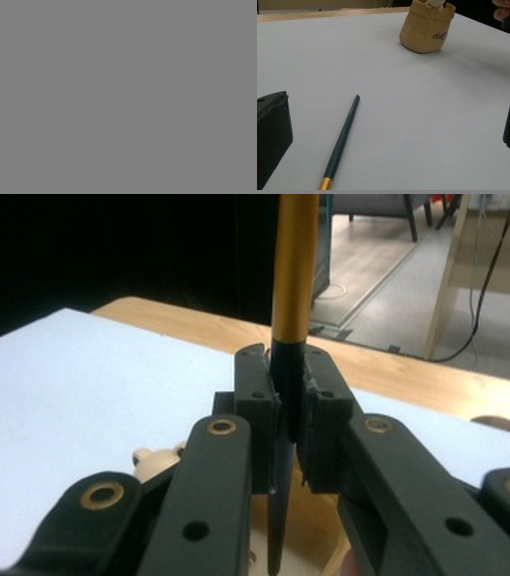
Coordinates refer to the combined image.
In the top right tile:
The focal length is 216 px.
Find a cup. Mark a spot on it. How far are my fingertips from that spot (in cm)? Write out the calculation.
Where the fingertips would meet: pixel (393, 100), depth ≈ 11.2 cm
Cup: pixel (425, 29), depth ≈ 34.8 cm
Forward = object depth − fingertip depth = 34.8 − 11.2 = 23.6 cm
Right of the fingertips ≈ 7.1 cm
Down from the fingertips ≈ -11.0 cm
Distance = √(forward² + right² + down²) = √(23.6² + 7.1² + (-11.0)²) = 27.0 cm
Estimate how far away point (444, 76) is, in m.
0.320
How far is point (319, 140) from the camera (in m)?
0.181
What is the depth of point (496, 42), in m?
0.502
